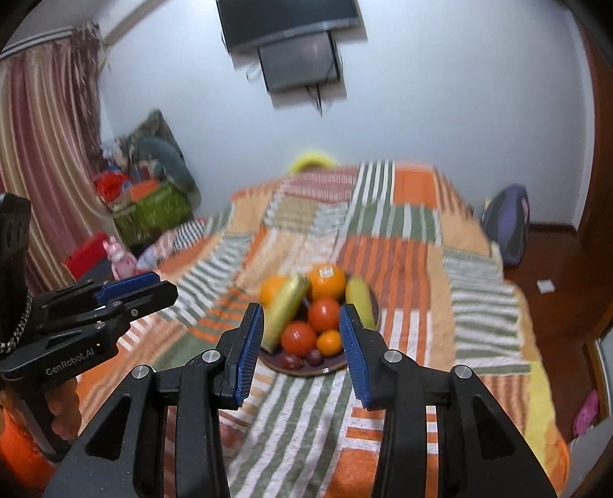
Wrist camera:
Okay, the surface at 343,57 versus the surface at 215,342: which one's closer to the camera? Reply in plain English.
Answer: The surface at 215,342 is closer.
How far off is the surface at 147,156 from whoever took this picture? Reply in plain English.
Answer: 50.7 inches or so.
In terms of distance to the camera, which is greater: the surface at 154,156 or the surface at 394,341? Reply in plain English.
Answer: It would be the surface at 154,156.
Estimate the distance between the camera and the surface at 359,77. Reply in plain English.
Answer: That's 38.8 inches.
